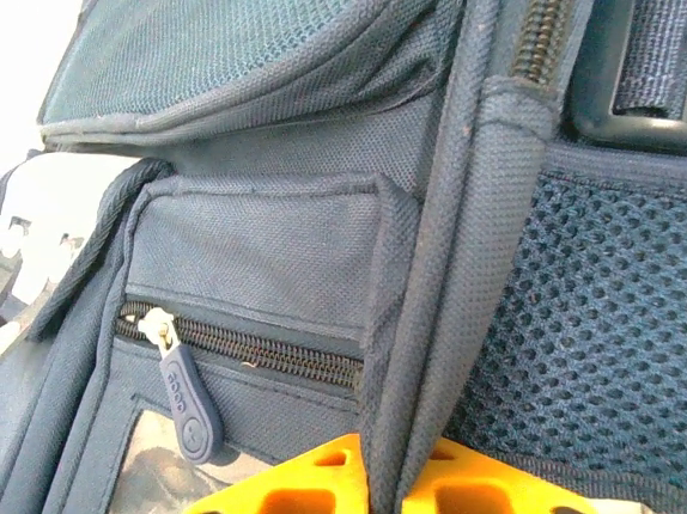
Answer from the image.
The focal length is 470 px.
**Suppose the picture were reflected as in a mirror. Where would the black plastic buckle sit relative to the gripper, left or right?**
Left

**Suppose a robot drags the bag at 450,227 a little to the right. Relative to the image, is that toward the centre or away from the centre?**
Away from the centre

